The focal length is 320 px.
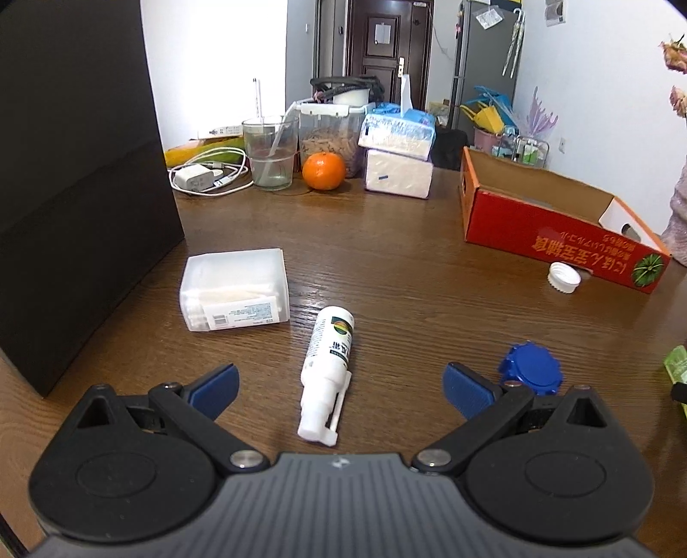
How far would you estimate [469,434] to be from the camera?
0.068m

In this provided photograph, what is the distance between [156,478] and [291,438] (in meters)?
0.145

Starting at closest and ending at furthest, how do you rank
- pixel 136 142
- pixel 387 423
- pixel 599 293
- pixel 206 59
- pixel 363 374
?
pixel 387 423, pixel 363 374, pixel 136 142, pixel 599 293, pixel 206 59

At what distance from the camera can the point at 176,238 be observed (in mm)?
338

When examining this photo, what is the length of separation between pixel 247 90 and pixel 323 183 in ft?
8.233

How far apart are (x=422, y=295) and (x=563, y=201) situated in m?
0.423

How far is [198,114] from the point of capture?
2471mm

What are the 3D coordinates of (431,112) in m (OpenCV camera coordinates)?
(1.242, -2.432, 3.895)

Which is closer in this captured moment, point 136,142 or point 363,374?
point 363,374

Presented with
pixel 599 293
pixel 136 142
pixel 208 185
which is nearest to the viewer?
pixel 136 142

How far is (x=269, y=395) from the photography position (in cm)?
20.3

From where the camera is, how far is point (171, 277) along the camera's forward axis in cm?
29.6

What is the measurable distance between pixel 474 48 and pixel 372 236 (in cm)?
291.0

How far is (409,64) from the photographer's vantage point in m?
3.620

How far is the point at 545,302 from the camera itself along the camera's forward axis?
0.288 m

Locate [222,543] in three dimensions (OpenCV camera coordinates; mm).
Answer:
(-18, 40, 35)

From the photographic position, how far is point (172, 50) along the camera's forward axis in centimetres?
206.7

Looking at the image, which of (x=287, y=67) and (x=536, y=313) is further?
(x=287, y=67)

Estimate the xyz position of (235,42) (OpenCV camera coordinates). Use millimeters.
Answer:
(-895, -2046, 2010)

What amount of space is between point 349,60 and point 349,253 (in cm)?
465.0

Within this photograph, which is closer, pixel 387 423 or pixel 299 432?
pixel 299 432

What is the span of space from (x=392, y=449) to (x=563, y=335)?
202 mm

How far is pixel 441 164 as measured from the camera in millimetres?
1553
